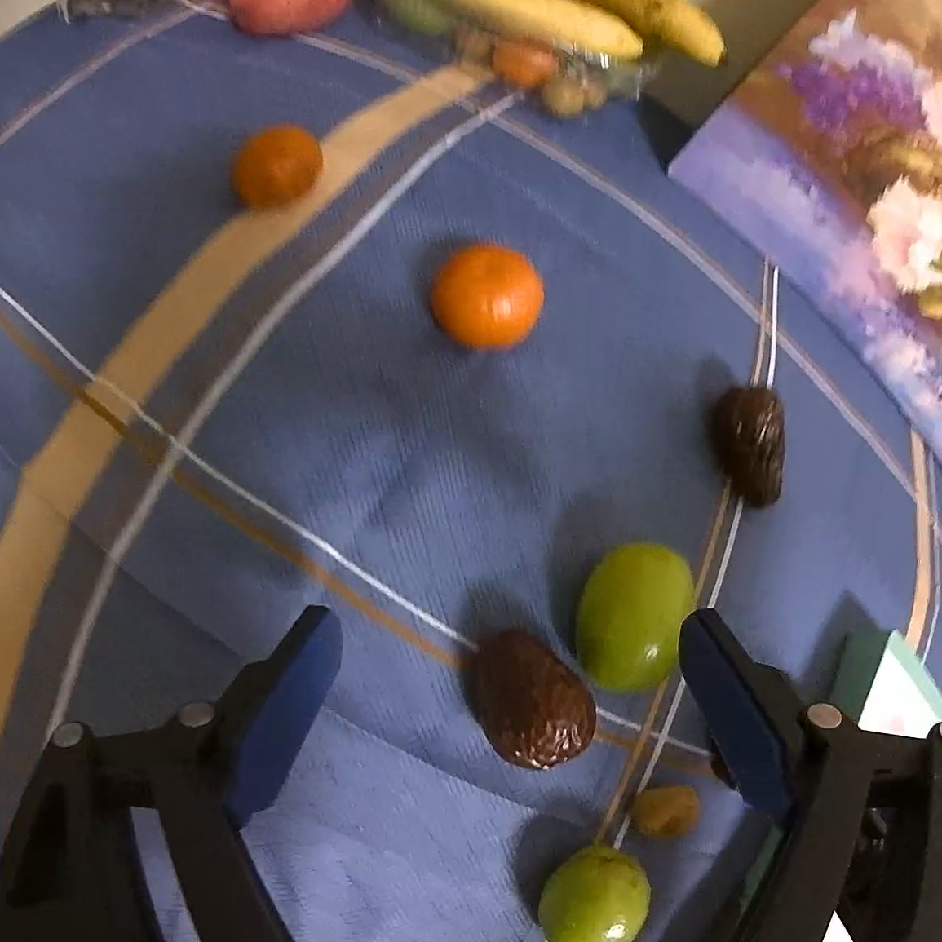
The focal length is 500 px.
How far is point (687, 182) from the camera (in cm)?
26.3
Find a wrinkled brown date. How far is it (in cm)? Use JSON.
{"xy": [532, 706], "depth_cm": 13.0}
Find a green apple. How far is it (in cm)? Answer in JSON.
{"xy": [637, 599], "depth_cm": 14.4}
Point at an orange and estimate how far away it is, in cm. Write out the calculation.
Position in the image: (488, 298)
Edge pixels: (431, 296), (542, 296)
Apparent size = 542 - 431 = 111 px
Physical size ≈ 3.8 cm
Distance = focal length · physical size / apparent size = 500 · 3.8 / 111 = 17.1 cm
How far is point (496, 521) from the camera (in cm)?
16.5
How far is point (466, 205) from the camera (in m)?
0.195
